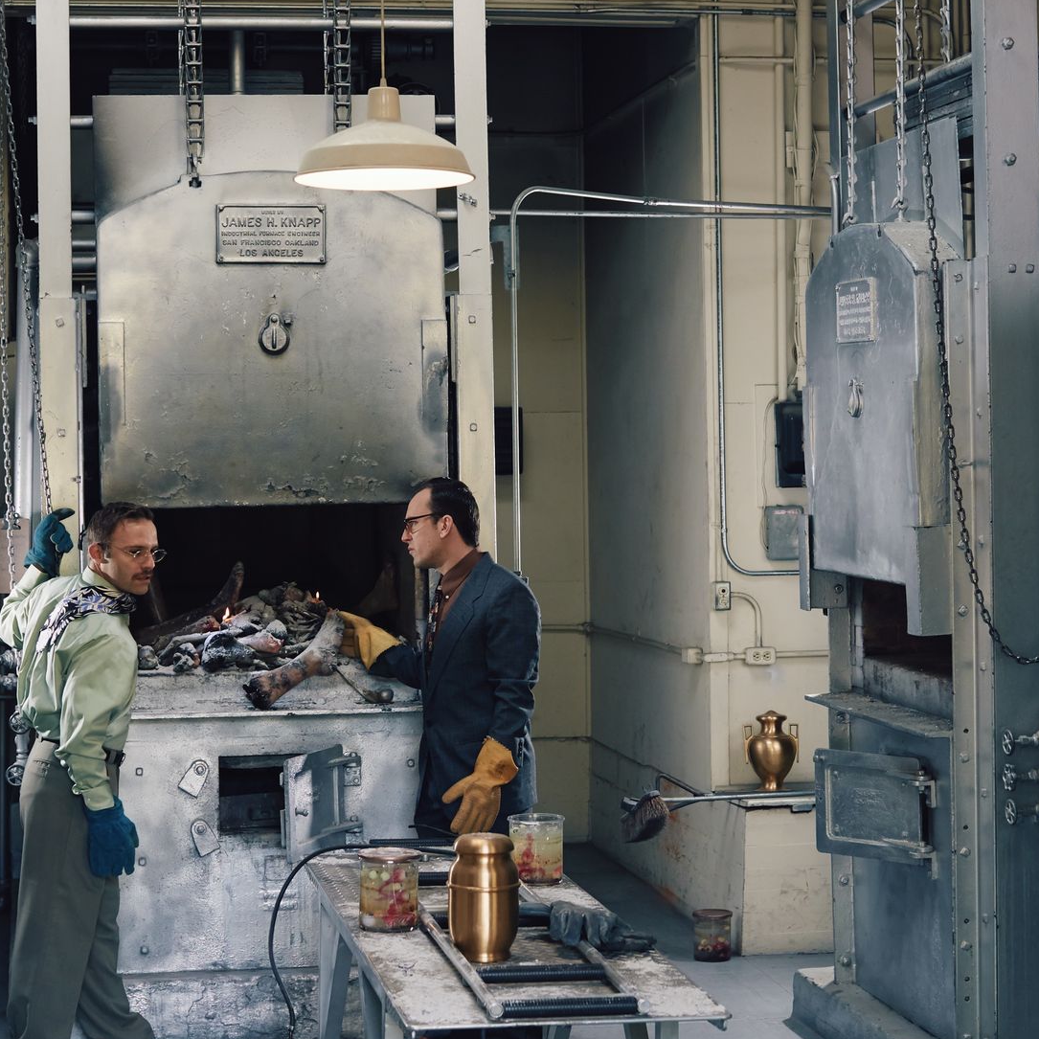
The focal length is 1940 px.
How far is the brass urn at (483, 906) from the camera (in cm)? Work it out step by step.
Edges: (483, 832), (483, 963)
Actual size ≈ 25.7 cm
Size in pixels = 963 - 832 = 131 px
Distance = focal length × actual size / size in pixels = 1940 × 25.7 / 131 = 380.6 cm
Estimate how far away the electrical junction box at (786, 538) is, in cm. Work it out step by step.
Edges: (781, 503), (781, 564)
Actual size ≈ 22.0 cm
Size in pixels = 564 - 503 = 61 px
Distance = focal length × actual size / size in pixels = 1940 × 22.0 / 61 = 699.7 cm
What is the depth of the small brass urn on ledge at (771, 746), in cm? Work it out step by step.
Edges: (771, 710), (771, 792)
Actual size ≈ 29.1 cm
Size in pixels = 792 - 710 = 82 px
Distance = focal length × actual size / size in pixels = 1940 × 29.1 / 82 = 688.5 cm
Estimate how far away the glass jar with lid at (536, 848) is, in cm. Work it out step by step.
Edges: (536, 812), (536, 883)
Actual size ≈ 16.0 cm
Size in pixels = 883 - 812 = 71 px
Distance = focal length × actual size / size in pixels = 1940 × 16.0 / 71 = 437.2 cm
